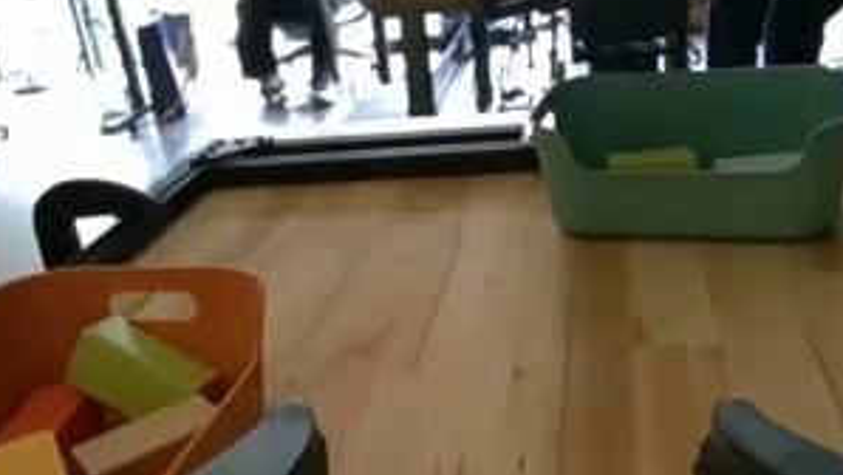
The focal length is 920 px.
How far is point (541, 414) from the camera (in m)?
0.38
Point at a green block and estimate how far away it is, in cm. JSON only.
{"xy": [128, 371], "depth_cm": 39.6}
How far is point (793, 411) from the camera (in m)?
0.36
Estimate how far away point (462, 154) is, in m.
0.63
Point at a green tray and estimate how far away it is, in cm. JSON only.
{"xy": [765, 122], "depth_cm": 54.7}
